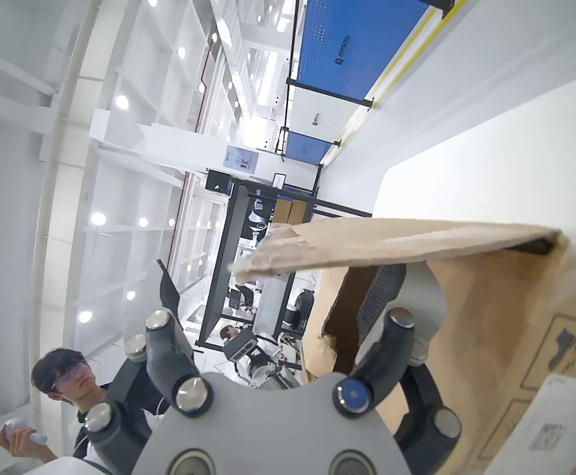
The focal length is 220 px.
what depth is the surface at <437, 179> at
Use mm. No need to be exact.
392
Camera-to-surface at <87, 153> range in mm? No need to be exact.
3197
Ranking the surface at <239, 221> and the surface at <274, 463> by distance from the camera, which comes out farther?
surface at <239, 221>
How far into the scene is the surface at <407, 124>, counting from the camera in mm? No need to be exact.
1732
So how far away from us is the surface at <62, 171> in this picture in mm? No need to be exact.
3137
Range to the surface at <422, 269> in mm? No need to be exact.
84
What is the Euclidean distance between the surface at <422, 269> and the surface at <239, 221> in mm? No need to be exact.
958
